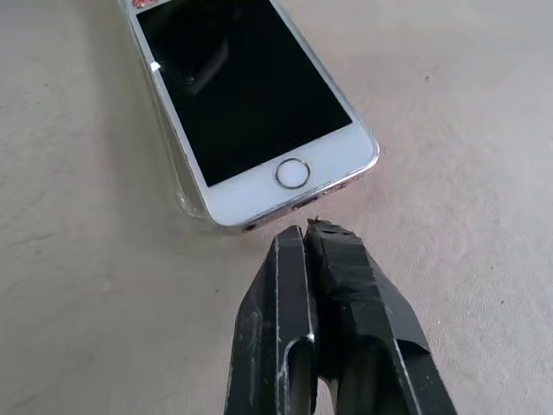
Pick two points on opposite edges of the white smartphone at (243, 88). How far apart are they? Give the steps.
True size ≈ 5.8 cm
Edges: (172, 128), (312, 51)
Apparent size = √((312 − 172)² + (128 − 51)²) = 160 px
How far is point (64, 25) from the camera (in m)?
0.142
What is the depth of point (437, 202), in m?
0.119
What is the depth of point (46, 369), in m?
0.095
